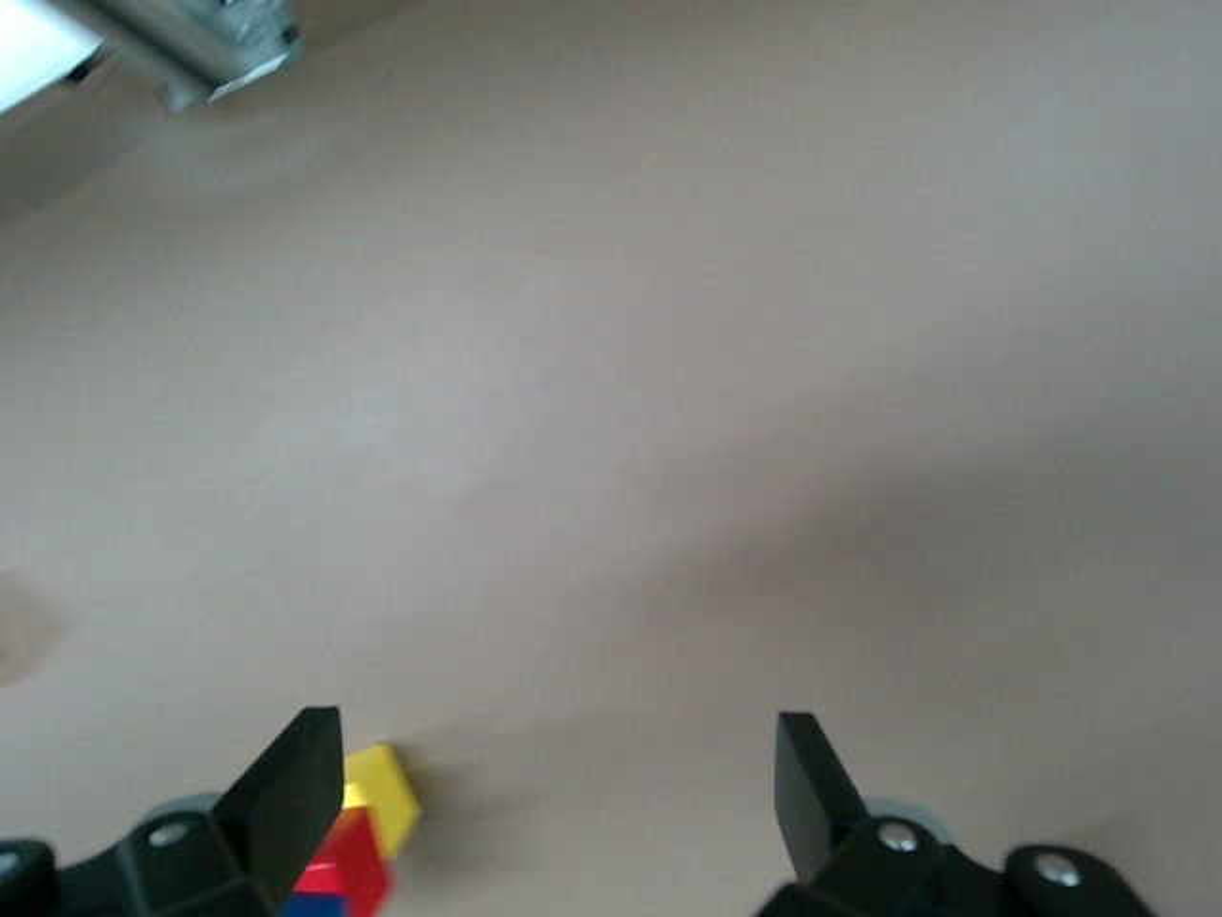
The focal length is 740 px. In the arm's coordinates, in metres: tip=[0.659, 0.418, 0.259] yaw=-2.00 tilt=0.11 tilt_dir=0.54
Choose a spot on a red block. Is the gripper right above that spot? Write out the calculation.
Red block: at (346, 868)
Spot straight below the gripper: (633, 541)
Error right in the image ≈ -0.134 m
Error up in the image ≈ -0.144 m
Image right, in the arm's axes = (cos(yaw), sin(yaw)) = (cos(-2.00), sin(-2.00)) = (-0.416, -0.909)
Image up, in the arm's axes = (-sin(yaw), cos(yaw)) = (0.909, -0.416)
Move = error right · image right + error up · image up = -0.134 · (-0.416, -0.909) + (-0.144) · (0.909, -0.416) = (-0.075, 0.182) m
Goal = tip + move = (0.659, 0.418) + (-0.075, 0.182) = (0.584, 0.600) m
Length of the move = √((-0.075)² + 0.182²) = 0.197 m
Lined up (within 0.02 m)? 0.197 ≥ 0.02, so no
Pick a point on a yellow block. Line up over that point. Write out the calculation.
Yellow block: at (375, 782)
Spot straight below the gripper: (633, 541)
Error right in the image ≈ -0.145 m
Error up in the image ≈ -0.131 m
Image right, in the arm's axes = (cos(yaw), sin(yaw)) = (cos(-2.00), sin(-2.00)) = (-0.416, -0.909)
Image up, in the arm's axes = (-sin(yaw), cos(yaw)) = (0.909, -0.416)
Move = error right · image right + error up · image up = -0.145 · (-0.416, -0.909) + (-0.131) · (0.909, -0.416) = (-0.059, 0.186) m
Goal = tip + move = (0.659, 0.418) + (-0.059, 0.186) = (0.600, 0.604) m
Length of the move = √((-0.059)² + 0.186²) = 0.195 m
Already lined up (within 0.02 m)? 0.195 ≥ 0.02, so no
